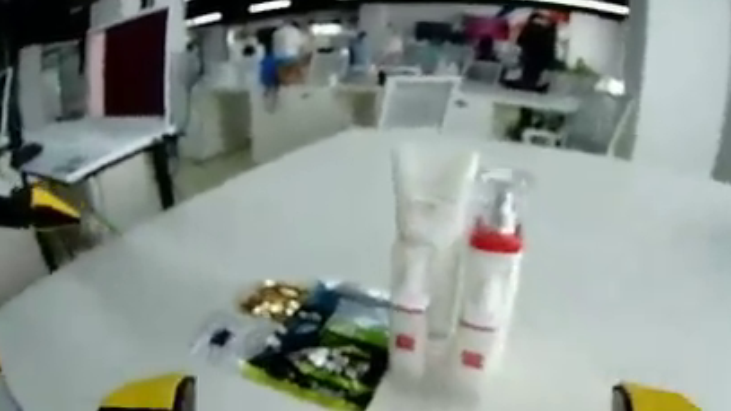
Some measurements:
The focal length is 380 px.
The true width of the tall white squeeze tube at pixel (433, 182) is 4.8 cm.
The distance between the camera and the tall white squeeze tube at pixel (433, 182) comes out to 25.7 cm.
